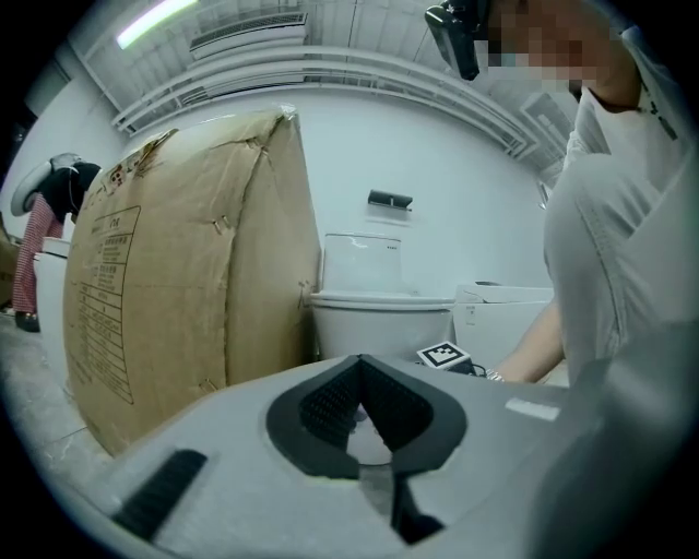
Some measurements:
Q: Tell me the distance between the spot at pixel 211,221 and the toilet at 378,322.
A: 25.9 cm
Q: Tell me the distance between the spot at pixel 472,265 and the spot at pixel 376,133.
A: 140.2 cm
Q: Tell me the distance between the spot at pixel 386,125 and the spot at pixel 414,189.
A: 79.7 cm
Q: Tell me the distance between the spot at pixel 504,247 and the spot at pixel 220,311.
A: 193.4 cm
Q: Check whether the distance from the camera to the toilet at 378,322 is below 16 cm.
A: No
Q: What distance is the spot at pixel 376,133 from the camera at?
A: 120.3 cm
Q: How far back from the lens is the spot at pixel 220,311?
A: 10.5 cm
